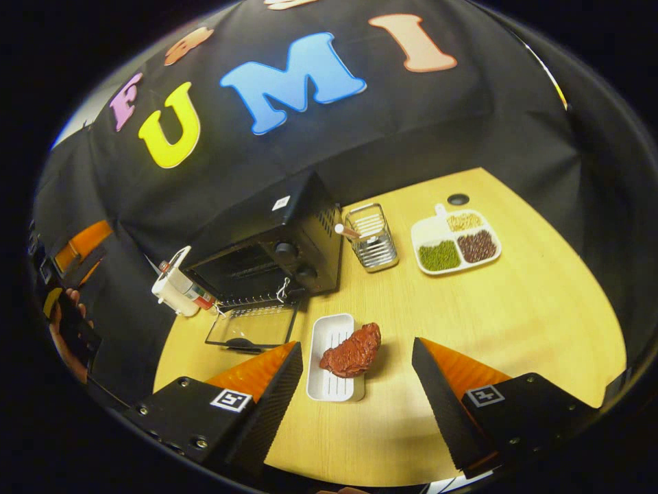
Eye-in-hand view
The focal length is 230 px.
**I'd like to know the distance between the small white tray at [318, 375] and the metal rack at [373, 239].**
approx. 30 centimetres

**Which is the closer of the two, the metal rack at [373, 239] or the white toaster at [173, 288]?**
the metal rack

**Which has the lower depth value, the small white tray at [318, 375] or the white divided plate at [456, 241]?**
the small white tray

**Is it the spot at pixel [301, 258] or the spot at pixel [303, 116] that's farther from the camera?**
the spot at pixel [303, 116]

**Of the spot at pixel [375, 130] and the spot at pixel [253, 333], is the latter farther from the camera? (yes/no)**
no

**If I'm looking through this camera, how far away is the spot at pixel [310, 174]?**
approx. 47 centimetres

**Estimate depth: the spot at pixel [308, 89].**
approx. 43 centimetres

